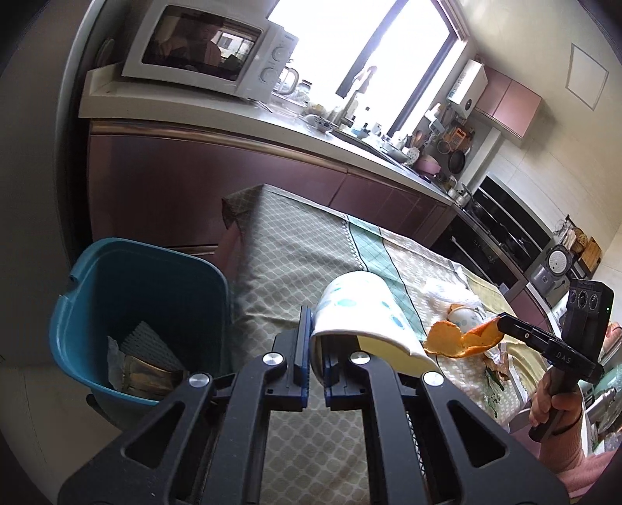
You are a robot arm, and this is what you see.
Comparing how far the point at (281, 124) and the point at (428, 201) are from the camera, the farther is the point at (428, 201).
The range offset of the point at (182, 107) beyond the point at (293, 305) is 3.8 in.
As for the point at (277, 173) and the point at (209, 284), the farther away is the point at (277, 173).
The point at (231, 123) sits 16.1 in from the camera.
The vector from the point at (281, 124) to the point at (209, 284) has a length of 16.0 in.
